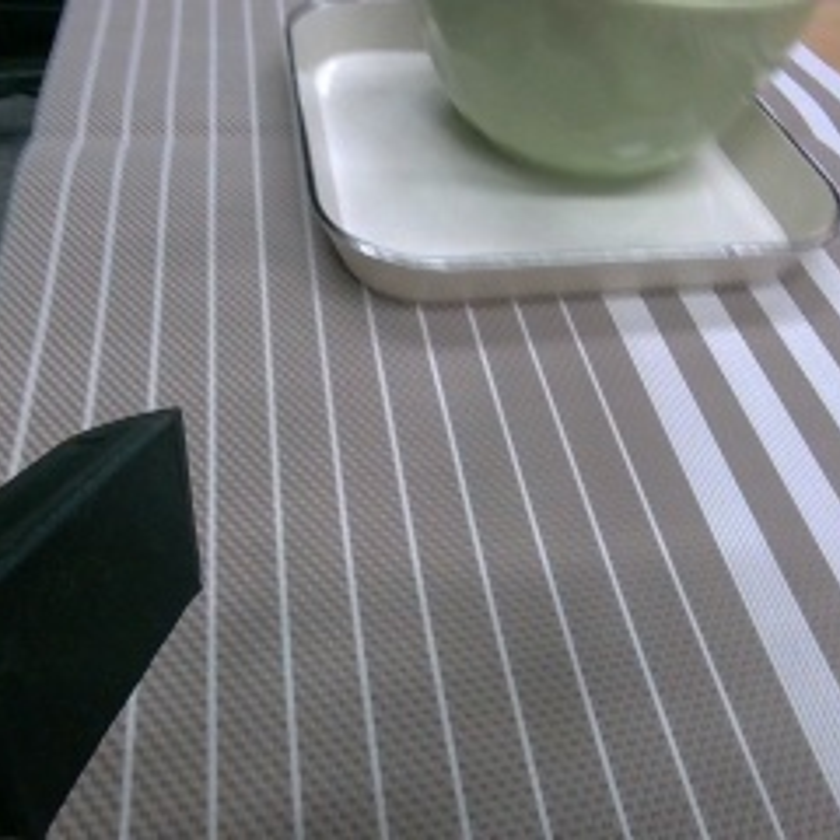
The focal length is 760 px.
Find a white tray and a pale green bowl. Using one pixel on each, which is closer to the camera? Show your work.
White tray: pixel (456, 225), depth ≈ 21.9 cm
Pale green bowl: pixel (596, 82), depth ≈ 19.3 cm
Comparison: 19.3 < 21.9
Closer to the camera: pale green bowl
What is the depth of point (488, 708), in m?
0.134
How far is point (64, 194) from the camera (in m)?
0.212
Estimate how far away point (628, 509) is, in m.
0.165
